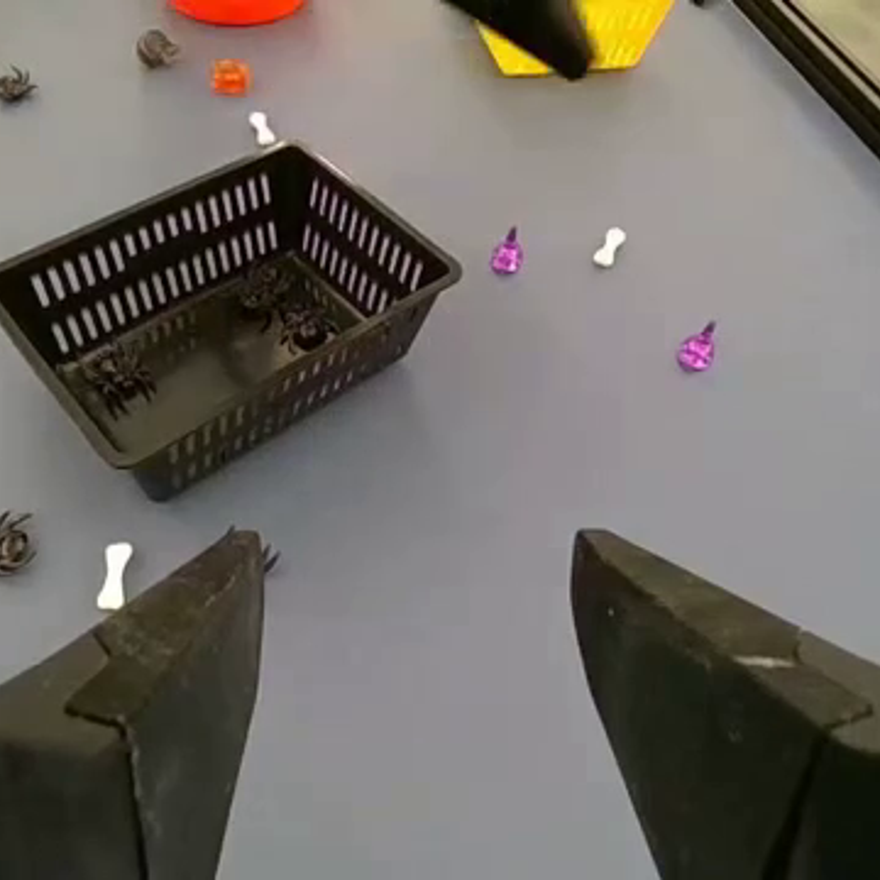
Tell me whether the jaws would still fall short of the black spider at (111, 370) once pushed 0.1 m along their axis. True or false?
true
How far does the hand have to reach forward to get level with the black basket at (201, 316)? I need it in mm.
262 mm
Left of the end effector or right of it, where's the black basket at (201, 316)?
left
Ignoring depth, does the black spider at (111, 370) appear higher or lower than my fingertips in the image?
higher
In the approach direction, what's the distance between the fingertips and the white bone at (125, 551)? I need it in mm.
161 mm
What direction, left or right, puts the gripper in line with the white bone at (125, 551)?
left
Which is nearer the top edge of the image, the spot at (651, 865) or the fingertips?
the fingertips
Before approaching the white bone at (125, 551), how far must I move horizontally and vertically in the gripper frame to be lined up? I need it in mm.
left by 90 mm and down by 85 mm
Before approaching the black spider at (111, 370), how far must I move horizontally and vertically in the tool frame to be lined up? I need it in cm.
left by 11.0 cm and down by 3.7 cm
